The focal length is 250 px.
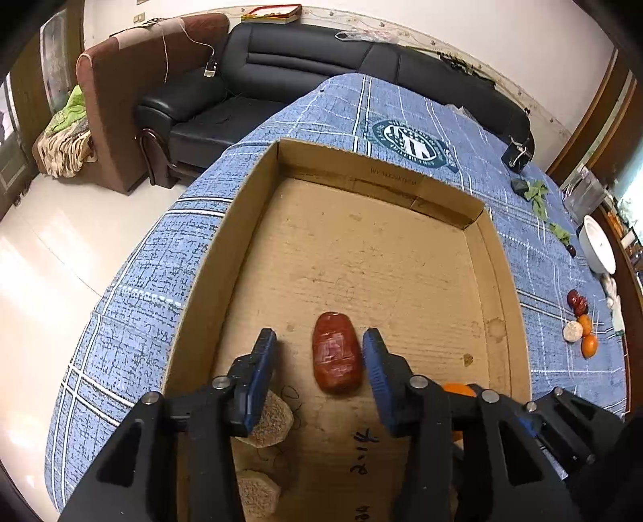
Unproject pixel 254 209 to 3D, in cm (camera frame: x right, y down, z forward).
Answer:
(-4.5, -4.2, 16.2)

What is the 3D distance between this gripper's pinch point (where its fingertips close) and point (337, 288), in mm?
37

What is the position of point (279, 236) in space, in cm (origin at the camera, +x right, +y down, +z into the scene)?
(-2.8, -2.4, 17.0)

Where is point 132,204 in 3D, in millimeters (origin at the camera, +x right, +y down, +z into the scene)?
(-1053, -369, 1057)

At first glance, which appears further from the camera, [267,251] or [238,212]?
[267,251]

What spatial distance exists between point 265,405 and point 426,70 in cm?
136.6

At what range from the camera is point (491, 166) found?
0.350 metres

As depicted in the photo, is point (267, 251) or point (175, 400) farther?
point (267, 251)

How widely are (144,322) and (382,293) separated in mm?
152

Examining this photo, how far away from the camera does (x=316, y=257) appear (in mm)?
167

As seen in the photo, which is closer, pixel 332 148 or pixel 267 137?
pixel 332 148

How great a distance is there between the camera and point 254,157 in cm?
20.8

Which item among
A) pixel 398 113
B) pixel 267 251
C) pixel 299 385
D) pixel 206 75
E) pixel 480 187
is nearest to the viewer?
pixel 299 385

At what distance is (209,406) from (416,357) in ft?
0.407

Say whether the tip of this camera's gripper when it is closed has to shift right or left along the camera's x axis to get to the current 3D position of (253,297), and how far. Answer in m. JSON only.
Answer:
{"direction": "left", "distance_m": 0.040}

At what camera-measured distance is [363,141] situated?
270 millimetres

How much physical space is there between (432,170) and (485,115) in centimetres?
114.1

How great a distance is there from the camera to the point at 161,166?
40.49 inches

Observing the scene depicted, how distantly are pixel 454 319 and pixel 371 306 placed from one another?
0.070m

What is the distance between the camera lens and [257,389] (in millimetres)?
80

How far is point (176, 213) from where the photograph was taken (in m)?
0.164

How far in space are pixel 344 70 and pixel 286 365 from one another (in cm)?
130.8

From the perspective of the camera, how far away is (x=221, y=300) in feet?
0.424

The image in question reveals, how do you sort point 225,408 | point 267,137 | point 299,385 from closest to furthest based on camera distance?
point 225,408
point 299,385
point 267,137

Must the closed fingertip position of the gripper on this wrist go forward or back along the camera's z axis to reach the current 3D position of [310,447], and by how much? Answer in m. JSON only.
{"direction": "back", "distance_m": 0.026}

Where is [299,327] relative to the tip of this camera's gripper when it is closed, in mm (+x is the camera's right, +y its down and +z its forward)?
(-12, -2, 9)

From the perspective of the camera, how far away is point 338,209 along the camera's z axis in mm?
195
